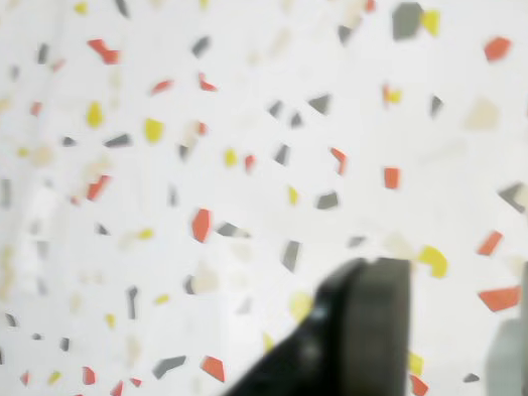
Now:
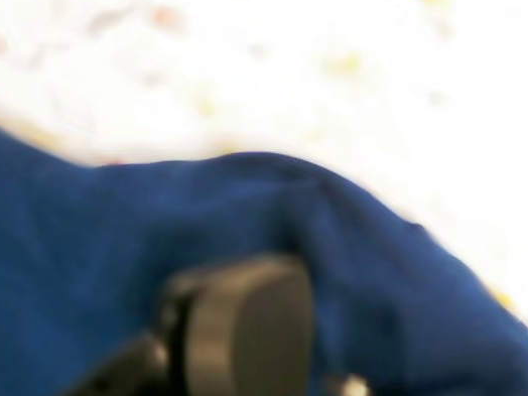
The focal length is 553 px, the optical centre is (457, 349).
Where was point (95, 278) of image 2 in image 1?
out of view
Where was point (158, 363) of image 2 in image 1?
on the gripper
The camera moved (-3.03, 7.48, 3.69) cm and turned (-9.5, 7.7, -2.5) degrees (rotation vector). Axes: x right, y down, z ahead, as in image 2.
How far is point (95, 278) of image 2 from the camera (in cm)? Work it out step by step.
Same point in image 1: out of view, so can't triangulate
Depth ≈ 17.3 cm
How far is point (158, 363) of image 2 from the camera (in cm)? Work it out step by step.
Same point in image 1: it moves with the camera, so can't triangulate
Depth ≈ 7.6 cm
